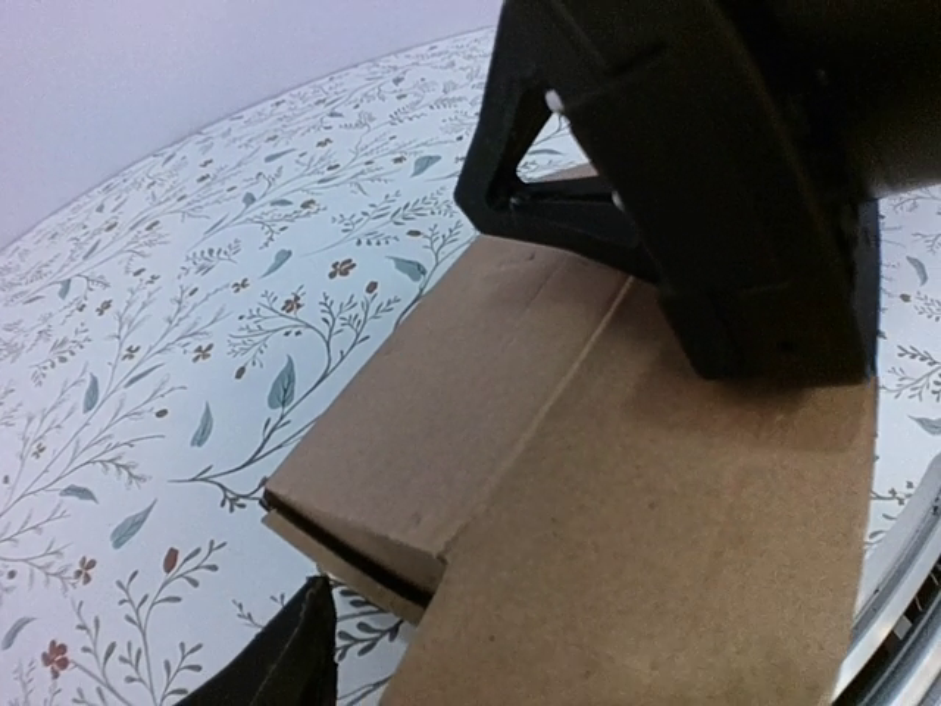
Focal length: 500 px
From the current fingertip position, the cardboard at [507, 499] is reached by moving 0 inches to the right, 1 inch up and 0 inches forward.
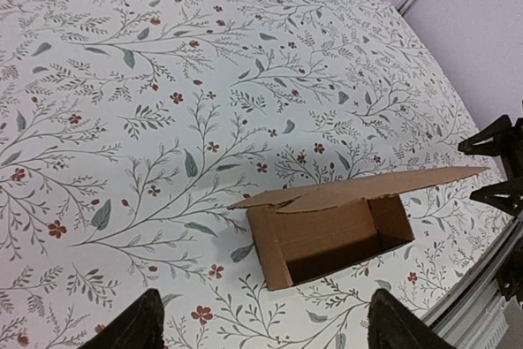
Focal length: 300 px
From the current fingertip position, the red flower at [202, 314] is reached by moving 2 inches to the left, 6 inches down and 4 inches forward.
